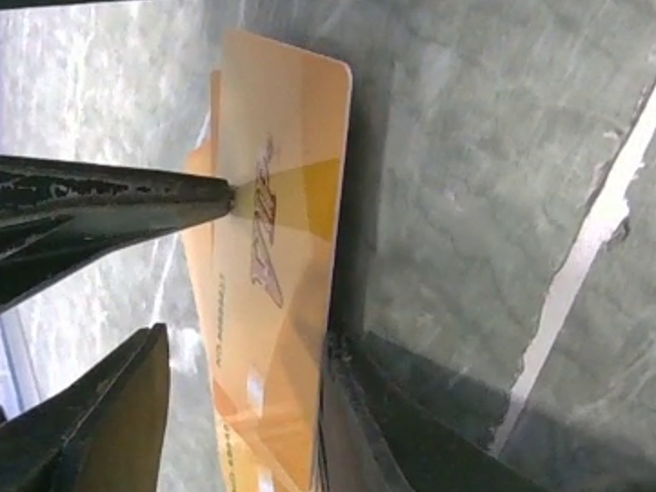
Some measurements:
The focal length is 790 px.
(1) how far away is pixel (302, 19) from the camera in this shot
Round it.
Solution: 15 centimeters
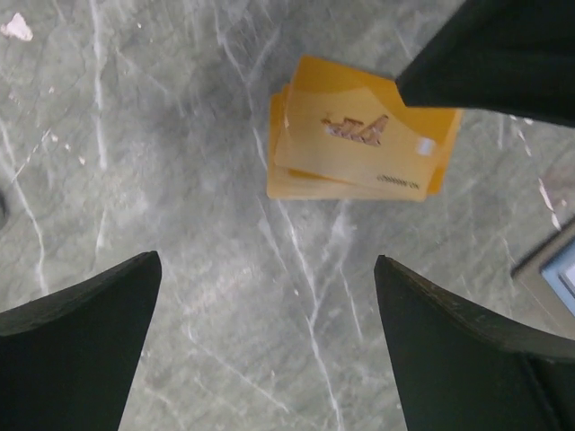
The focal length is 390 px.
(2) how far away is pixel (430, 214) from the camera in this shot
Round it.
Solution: 23 centimeters
